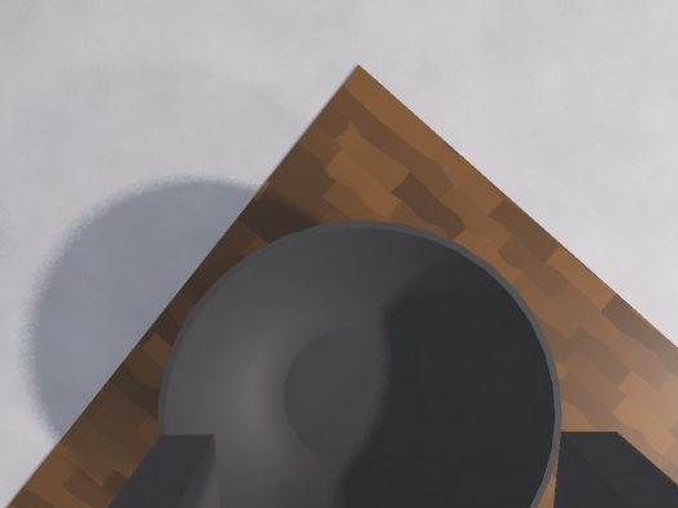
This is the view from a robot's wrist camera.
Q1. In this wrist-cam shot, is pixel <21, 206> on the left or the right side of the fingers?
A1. Left

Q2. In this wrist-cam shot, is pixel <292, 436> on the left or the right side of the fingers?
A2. Left

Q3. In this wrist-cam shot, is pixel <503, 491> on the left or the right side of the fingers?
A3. Right

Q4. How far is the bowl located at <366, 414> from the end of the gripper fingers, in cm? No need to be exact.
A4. 15 cm

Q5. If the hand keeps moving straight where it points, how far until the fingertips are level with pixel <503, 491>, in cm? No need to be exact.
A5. 10 cm

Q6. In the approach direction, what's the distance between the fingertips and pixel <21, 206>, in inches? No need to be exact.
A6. 6 in

